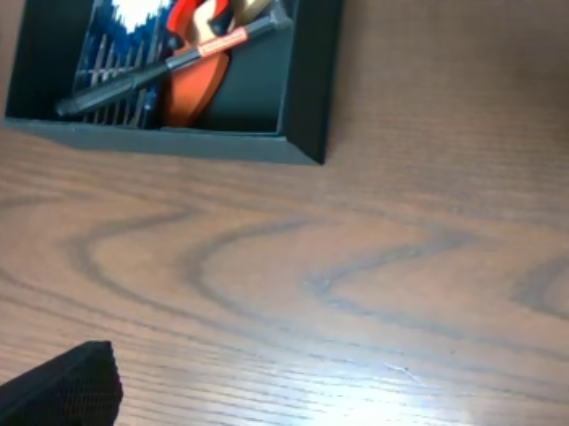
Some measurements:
Distance from the jaw tips to the black handle at x=107, y=93 along the approach axis (m)?
=> about 0.279 metres
The black handle at x=107, y=93, left of the hand or right of it?
=> left
